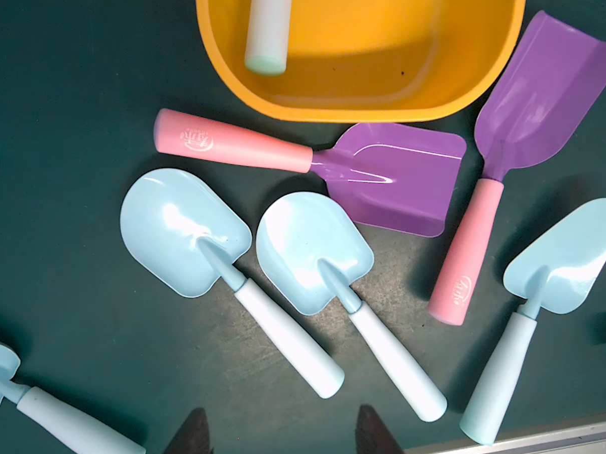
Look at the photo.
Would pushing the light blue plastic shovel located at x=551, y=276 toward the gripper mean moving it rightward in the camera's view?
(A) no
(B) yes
A

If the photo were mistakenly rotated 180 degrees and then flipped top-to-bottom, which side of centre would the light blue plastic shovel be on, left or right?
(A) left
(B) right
A

